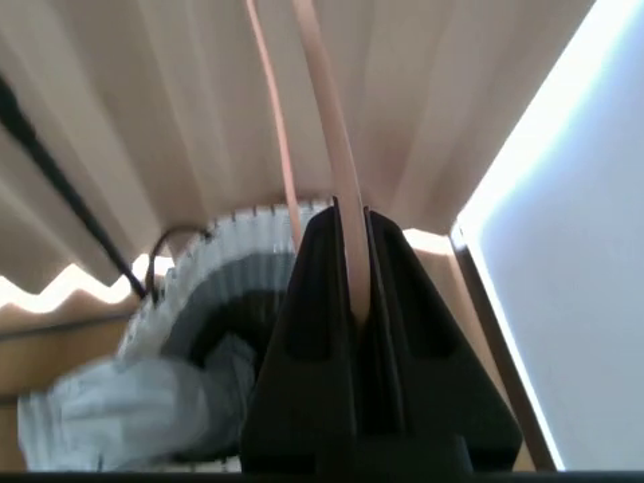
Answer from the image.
| the spot at pixel x=179, y=416 depth estimate | 673 mm |
| camera range to the spot at pixel x=270, y=262 | 913 mm |
| farther object (the spot at pixel x=298, y=99 | the spot at pixel x=188, y=330) | the spot at pixel x=188, y=330 |
| depth reading for the spot at pixel x=52, y=120 | 635 mm |
| dist the spot at pixel x=188, y=330 to the spot at pixel x=179, y=416 | 233 mm |
